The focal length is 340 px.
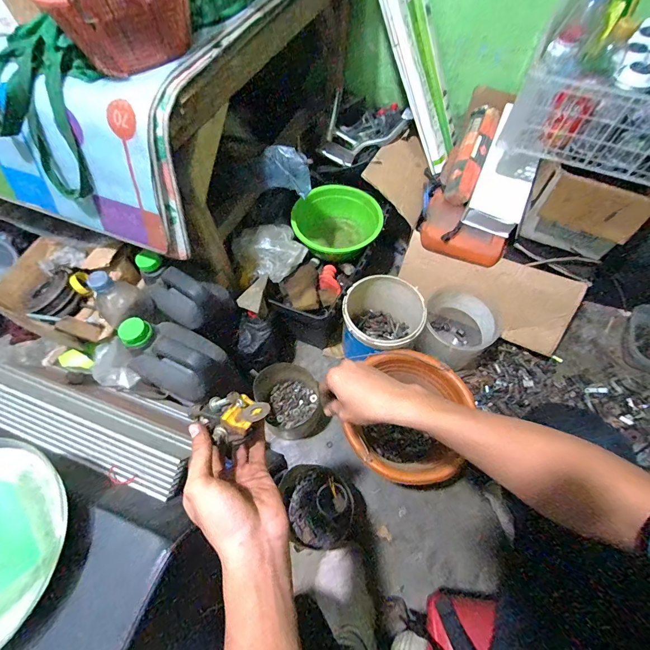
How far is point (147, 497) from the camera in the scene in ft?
1.38

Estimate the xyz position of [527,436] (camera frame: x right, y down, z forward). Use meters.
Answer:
(0.202, 0.111, 0.342)

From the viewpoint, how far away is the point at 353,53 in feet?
3.03

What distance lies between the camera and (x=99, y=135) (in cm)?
48.1

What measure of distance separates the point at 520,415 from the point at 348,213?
63.6cm

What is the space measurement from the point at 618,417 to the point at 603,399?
45 millimetres

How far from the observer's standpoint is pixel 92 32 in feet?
1.38

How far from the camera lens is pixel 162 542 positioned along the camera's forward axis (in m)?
0.38

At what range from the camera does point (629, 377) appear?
2.671ft

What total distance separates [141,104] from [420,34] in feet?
2.27

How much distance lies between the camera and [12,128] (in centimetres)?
50.6

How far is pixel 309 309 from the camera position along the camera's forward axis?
74.0 cm

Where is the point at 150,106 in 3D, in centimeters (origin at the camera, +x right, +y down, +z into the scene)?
(-22.6, -28.5, 44.6)

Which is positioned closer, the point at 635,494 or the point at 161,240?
the point at 635,494

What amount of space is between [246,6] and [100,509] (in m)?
0.74

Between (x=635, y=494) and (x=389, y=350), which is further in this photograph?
(x=389, y=350)

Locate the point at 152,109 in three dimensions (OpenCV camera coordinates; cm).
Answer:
(-22.5, -28.1, 44.6)

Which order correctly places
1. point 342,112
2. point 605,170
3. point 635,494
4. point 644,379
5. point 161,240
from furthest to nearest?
1. point 342,112
2. point 644,379
3. point 605,170
4. point 161,240
5. point 635,494

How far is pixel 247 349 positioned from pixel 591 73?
2.609ft

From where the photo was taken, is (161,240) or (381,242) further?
(381,242)

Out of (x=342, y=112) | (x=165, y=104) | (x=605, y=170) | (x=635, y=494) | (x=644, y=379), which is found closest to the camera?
(x=635, y=494)

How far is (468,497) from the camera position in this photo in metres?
0.69

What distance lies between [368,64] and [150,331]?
89.8cm
